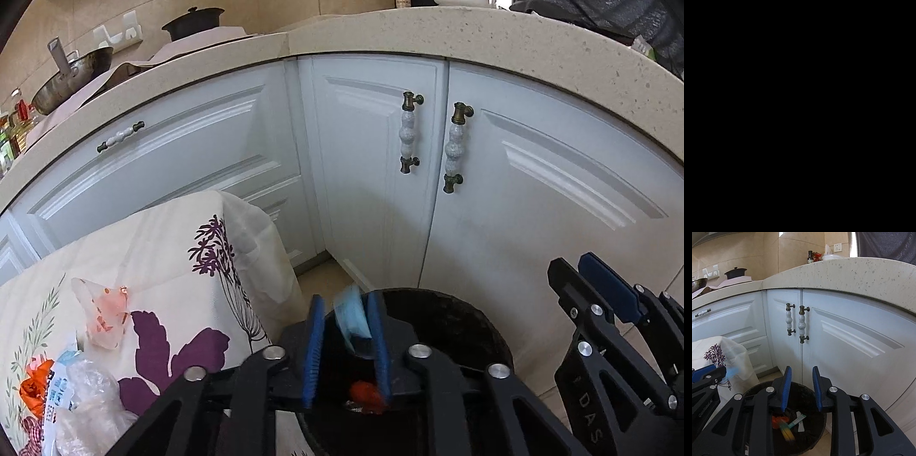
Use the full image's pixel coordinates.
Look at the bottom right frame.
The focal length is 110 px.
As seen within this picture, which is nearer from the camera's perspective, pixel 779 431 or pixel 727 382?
pixel 727 382

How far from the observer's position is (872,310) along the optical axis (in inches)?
5.58

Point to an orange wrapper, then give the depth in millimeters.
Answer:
(777, 420), 320 millimeters

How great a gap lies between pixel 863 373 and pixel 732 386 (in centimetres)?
39.6

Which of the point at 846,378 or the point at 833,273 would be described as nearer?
the point at 833,273

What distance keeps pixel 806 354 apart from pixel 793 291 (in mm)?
223

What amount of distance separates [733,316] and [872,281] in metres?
0.668

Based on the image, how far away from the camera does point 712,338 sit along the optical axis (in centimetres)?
26.5

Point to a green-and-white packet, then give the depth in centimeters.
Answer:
(797, 420), 33.0 centimeters

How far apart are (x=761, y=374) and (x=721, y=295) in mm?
695

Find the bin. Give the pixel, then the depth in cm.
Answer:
(807, 397), 33.0 cm

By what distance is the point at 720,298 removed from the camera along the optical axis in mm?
412

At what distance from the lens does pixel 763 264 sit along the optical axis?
0.827 metres

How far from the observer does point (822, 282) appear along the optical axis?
0.180m

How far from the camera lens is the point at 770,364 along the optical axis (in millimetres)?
847

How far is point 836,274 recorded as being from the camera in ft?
0.473

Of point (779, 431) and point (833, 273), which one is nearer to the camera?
point (833, 273)

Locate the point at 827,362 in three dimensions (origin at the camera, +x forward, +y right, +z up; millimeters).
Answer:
(287, 67, -52)

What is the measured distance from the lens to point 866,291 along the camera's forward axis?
11.7 centimetres

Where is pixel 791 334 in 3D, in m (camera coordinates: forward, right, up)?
(0.422, -0.049, 0.040)
